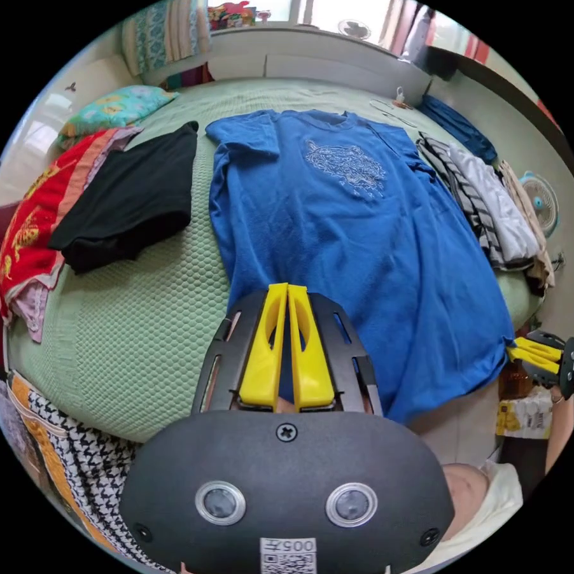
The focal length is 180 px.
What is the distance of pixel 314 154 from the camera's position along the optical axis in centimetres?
26.3

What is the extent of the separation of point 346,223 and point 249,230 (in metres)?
0.125

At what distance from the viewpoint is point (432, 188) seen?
268mm

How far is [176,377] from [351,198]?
0.320m

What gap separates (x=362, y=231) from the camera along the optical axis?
21.8 cm

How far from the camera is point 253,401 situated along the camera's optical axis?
6.0 centimetres

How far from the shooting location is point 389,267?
20.4cm

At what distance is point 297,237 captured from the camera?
20.3 cm

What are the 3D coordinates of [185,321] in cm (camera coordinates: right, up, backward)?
(-11.3, -3.7, -17.8)

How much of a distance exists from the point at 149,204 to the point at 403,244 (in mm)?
345

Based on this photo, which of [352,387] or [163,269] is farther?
[163,269]

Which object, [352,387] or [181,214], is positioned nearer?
[352,387]

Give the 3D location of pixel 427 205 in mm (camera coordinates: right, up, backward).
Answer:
(253, 152, -245)

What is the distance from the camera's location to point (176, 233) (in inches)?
8.00

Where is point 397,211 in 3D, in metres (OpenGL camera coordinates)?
(0.172, 0.121, -0.236)

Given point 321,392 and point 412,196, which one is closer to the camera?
point 321,392

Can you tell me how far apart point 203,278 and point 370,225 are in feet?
0.733

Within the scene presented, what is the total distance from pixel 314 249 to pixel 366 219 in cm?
9.7

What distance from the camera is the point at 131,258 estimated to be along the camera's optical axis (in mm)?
188

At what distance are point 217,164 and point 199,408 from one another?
264 millimetres

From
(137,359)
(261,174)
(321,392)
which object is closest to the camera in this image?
(321,392)

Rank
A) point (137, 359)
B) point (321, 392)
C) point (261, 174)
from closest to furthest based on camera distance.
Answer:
point (321, 392)
point (137, 359)
point (261, 174)

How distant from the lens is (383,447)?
0.037 m
